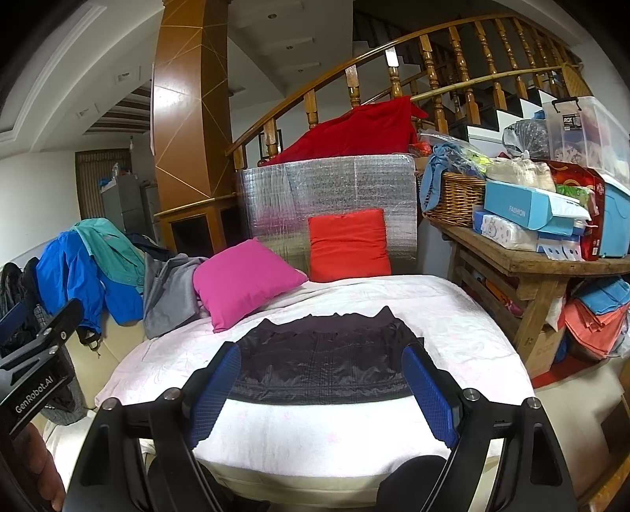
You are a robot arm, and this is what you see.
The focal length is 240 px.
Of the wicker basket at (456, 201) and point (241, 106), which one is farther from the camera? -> point (241, 106)
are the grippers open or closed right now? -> Both grippers look open.
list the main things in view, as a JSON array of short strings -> ["pink cushion", "red cushion", "dark folded garment", "white sheet", "silver reflective sheet", "red cloth", "staircase with wooden railing", "wooden pillar", "wooden table", "wicker basket", "blue box", "clear plastic bin", "pile of clothes", "two black grippers with blue pads"]
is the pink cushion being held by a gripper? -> No, it's resting on the white sheet.
